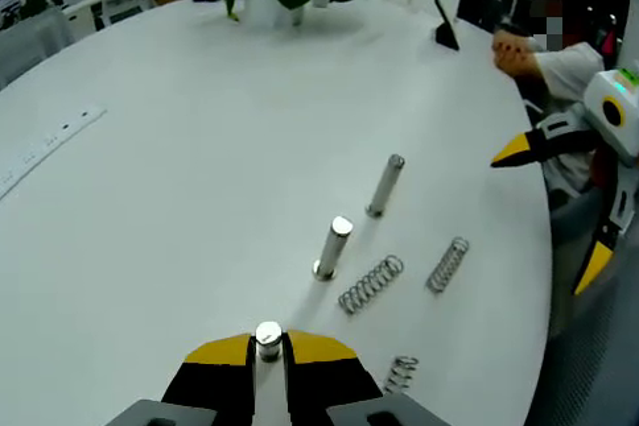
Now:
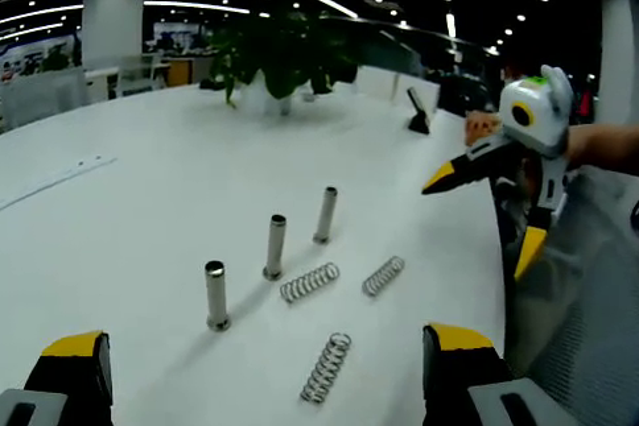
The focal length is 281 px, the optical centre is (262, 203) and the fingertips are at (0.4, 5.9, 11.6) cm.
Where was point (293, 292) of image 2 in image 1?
[354, 300]
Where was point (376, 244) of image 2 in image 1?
[436, 218]
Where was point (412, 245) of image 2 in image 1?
[473, 218]
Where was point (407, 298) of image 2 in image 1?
[474, 293]
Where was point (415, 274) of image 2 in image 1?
[479, 258]
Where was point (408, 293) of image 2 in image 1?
[475, 285]
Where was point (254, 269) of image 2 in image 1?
[299, 265]
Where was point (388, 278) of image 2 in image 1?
[453, 267]
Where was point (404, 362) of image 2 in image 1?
[477, 383]
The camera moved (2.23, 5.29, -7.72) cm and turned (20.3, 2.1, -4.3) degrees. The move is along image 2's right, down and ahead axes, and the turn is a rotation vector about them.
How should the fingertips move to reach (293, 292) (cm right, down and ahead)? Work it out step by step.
In image 1: (354, 300)
Lens distortion: small
With the camera's turn undone = (354, 300) rotated by (-20.3, -2.1, 4.3) degrees = (349, 440)
Parallax in y = 440 - 292 = 148 px
Pixels from centre = 440 - 203 = 237 px
Depth = (focal length · move down - pixels from centre · move ahead) / parallax = (281 · 5.29 - 237 · (-7.72)) / 148 = (1486.49 - (-1829.64)) / 148 = 3316.13 / 148 = 22.4 cm
Right of the camera ≈ 2.6 cm
Down from the camera ≈ 7.4 cm
Offset = (right, down, depth) - fingertips = (2.6, 7.4, 22.4) - (0.4, 5.9, 11.6) = (2.2, 1.5, 10.8) cm
Would closing now pinch that exact spot? no
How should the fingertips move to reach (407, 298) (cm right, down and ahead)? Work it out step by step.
In image 1: (474, 293)
Lens distortion: too large to triangulate
Depth by eye ≈ 21.7 cm
Right of the camera ≈ 12.9 cm
Down from the camera ≈ 8.5 cm
Offset = (right, down, depth) - fingertips = (12.9, 8.5, 21.7) - (0.4, 5.9, 11.6) = (12.5, 2.6, 10.1) cm
Would closing now pinch that exact spot? no
